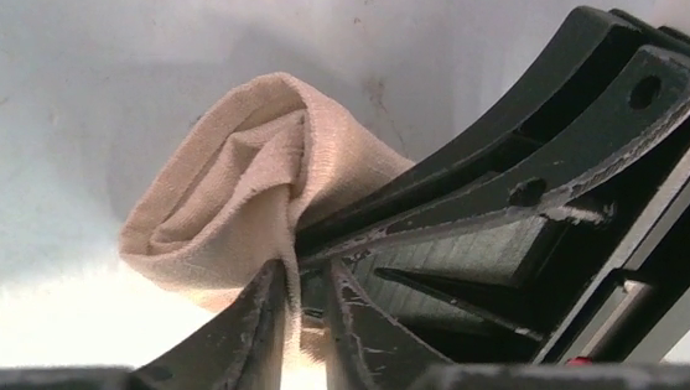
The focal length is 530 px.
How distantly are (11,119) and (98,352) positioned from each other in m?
0.07

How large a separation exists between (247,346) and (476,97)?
0.526 ft

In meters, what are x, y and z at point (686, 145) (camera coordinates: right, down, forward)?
(0.073, -0.010, 0.118)

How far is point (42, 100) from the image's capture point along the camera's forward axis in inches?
5.18

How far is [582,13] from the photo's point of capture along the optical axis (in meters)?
0.15

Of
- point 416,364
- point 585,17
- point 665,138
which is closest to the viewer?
point 416,364

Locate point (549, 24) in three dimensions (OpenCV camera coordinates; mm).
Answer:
(84, -71, 228)

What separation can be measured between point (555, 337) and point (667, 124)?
6.1cm

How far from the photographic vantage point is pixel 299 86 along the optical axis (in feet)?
0.46

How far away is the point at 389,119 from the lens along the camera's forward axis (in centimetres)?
19.4

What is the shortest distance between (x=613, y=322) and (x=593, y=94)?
60 mm

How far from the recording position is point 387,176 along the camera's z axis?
166mm

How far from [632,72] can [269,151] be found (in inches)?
3.46

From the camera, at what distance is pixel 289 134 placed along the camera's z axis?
14.1 centimetres

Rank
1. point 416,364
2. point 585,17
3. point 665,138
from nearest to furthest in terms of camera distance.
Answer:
point 416,364 < point 665,138 < point 585,17

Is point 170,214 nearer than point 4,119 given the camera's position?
No

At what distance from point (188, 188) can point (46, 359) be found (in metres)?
0.07

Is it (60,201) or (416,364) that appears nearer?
(416,364)

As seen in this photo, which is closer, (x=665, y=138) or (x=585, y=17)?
(x=665, y=138)

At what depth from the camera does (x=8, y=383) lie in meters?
0.03

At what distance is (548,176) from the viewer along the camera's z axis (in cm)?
13.1

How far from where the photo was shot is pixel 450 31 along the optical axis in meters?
0.20

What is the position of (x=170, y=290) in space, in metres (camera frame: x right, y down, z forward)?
(-0.052, 0.028, 0.155)
